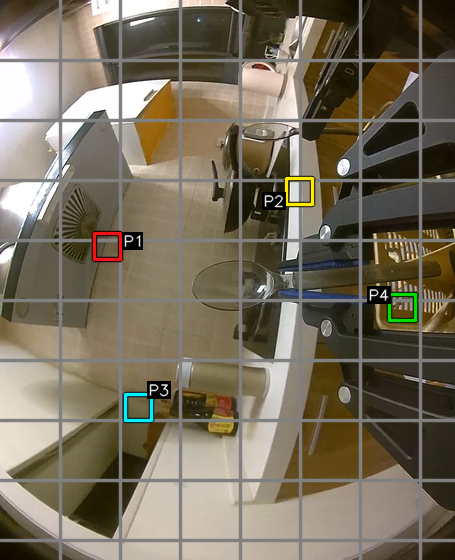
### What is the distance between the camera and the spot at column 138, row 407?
The depth is 797 millimeters.

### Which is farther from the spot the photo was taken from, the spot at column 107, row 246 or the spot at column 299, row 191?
The spot at column 107, row 246 is the more distant one.

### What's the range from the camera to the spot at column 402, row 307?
127 millimeters.

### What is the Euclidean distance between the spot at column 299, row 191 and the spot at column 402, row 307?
394 millimeters

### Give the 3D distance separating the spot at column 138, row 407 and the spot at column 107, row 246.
About 804 millimeters, straight-line.

